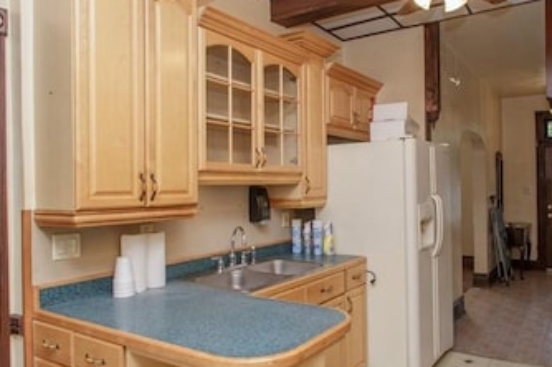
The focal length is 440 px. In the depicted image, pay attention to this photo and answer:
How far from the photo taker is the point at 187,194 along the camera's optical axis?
7.44ft

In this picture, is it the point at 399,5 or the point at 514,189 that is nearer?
the point at 399,5

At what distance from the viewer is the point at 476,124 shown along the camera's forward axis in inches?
234

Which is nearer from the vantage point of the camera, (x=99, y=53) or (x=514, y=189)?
(x=99, y=53)

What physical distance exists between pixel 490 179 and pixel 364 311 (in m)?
4.44

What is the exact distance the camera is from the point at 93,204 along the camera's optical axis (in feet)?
6.23

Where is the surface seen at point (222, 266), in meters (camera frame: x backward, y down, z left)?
(-2.88, 0.55, 0.33)

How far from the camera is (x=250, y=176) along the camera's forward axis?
274 cm

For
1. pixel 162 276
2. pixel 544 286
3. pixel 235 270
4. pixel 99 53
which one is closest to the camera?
pixel 99 53

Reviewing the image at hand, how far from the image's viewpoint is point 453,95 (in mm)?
4803

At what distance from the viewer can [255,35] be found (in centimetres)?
279

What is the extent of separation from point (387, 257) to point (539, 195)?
5.24 meters

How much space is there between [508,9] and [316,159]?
2.16m

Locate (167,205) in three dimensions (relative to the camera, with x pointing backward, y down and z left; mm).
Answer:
(-2180, 114, 497)

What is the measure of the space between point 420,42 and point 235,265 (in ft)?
8.40

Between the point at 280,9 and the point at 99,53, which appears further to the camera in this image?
the point at 280,9

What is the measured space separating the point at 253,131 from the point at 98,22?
43.0 inches

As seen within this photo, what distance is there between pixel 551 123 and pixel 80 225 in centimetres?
733

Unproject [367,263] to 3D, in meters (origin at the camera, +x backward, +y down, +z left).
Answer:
(-3.11, 0.59, -0.68)

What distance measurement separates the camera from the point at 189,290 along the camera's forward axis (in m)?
2.28

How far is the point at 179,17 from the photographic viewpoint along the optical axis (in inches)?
88.1

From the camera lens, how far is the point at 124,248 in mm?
2259

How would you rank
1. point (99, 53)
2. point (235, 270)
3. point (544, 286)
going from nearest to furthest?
point (99, 53), point (235, 270), point (544, 286)
